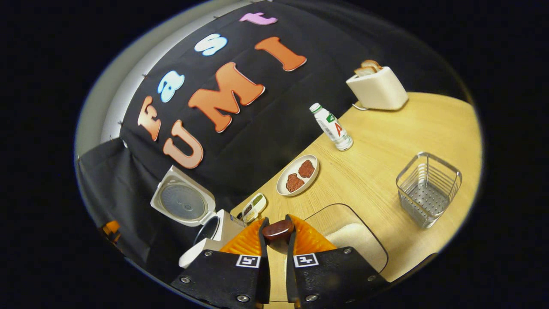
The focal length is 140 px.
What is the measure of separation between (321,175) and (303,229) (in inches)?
13.65

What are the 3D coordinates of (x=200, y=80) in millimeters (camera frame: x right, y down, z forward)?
(-422, -493, 576)

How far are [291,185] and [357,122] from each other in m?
0.394

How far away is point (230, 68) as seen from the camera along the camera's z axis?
1.839 feet

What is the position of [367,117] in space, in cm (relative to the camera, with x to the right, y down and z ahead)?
(36.7, -17.8, 43.6)

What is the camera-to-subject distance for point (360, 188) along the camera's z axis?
0.871 ft

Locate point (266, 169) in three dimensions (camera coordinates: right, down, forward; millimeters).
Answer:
(-51, 81, 819)

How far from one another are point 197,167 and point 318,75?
3.172 feet

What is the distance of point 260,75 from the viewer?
59.1 cm

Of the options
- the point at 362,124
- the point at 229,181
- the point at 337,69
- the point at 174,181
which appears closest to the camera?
the point at 174,181

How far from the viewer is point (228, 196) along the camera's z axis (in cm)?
91.6

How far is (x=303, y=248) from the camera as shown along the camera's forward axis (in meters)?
0.079

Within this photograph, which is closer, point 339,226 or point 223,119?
point 339,226

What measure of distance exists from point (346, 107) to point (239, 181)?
838mm

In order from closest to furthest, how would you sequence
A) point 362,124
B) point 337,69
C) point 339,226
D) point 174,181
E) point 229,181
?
point 339,226, point 174,181, point 362,124, point 337,69, point 229,181

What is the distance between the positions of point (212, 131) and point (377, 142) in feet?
2.520

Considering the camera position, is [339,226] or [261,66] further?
[261,66]

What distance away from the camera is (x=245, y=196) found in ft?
2.996

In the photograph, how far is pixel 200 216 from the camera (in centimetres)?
45.7

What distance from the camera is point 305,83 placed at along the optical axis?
0.614 meters

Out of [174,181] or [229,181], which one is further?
[229,181]

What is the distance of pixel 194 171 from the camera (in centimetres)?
81.6

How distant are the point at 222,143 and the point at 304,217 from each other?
62.0 cm
